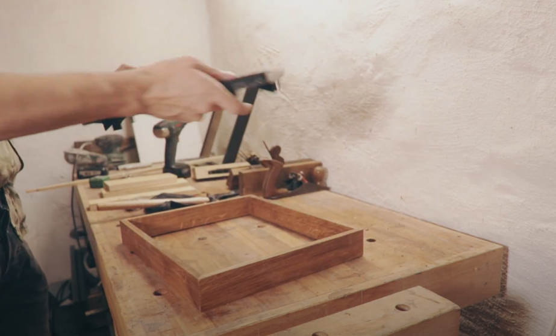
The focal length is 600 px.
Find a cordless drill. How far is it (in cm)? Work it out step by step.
Pixel: (171, 146)
Edges: (165, 120), (179, 177)
Apparent size = √((179 − 165)² + (177 − 120)²) = 59 px
Physical size ≈ 17.2 cm
Depth = focal length × physical size ÷ apparent size = 600 × 17.2 ÷ 59 = 174.9 cm
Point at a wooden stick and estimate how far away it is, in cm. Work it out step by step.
Pixel: (87, 180)
Edges: (26, 192), (161, 168)
Apparent size = √((161 − 26)² + (192 − 168)²) = 137 px
Physical size ≈ 40.5 cm
Depth = focal length × physical size ÷ apparent size = 600 × 40.5 ÷ 137 = 177.4 cm
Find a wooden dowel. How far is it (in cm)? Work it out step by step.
Pixel: (150, 203)
Edges: (97, 207), (209, 198)
Apparent size = √((209 − 97)² + (207 − 198)²) = 112 px
Physical size ≈ 27.0 cm
Depth = focal length × physical size ÷ apparent size = 600 × 27.0 ÷ 112 = 144.6 cm
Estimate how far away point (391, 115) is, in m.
1.389
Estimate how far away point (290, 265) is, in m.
1.088
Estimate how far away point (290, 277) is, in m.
1.090
